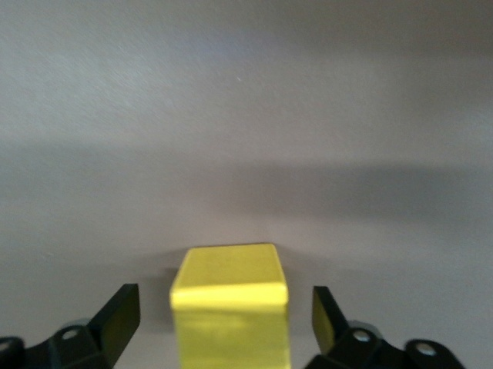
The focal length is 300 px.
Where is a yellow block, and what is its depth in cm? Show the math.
Location: (229, 292)
Edge pixels: (171, 309), (288, 305)
Span in pixels = √((288 - 171)² + (309 - 305)²) = 117 px
Actual span ≈ 5.0 cm
Distance = focal length × actual span / span in pixels = 300 × 5.0 / 117 = 12.8 cm
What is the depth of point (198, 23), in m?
0.152
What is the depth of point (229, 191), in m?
0.168
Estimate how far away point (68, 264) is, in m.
0.172
